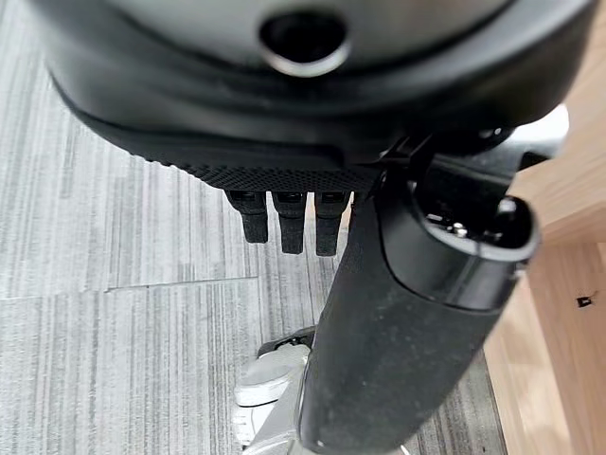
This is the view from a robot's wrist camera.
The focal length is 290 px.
camera range to the surface at (232, 217) (inches) = 26.5
depth to the surface at (66, 277) (inches) = 23.4
measured depth of the surface at (515, 336) (inches) = 23.9
